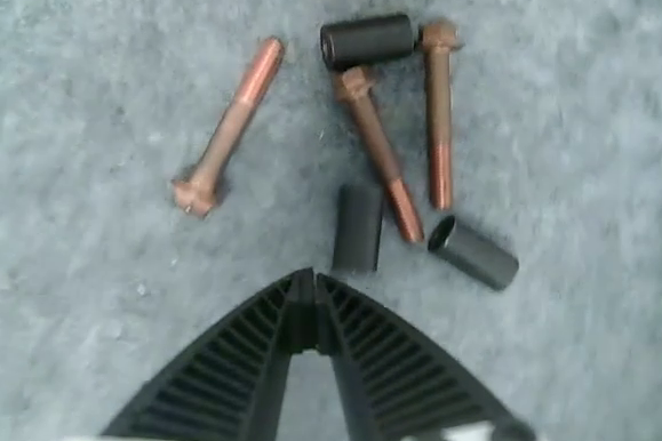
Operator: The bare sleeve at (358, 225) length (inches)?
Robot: 1.3 inches
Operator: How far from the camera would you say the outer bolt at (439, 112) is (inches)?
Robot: 7.1 inches
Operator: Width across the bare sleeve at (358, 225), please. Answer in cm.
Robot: 1.5 centimetres
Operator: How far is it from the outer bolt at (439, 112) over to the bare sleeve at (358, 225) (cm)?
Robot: 4.9 centimetres
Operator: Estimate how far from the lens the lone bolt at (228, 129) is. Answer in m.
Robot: 0.170 metres
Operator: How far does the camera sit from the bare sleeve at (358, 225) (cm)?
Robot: 17.9 centimetres
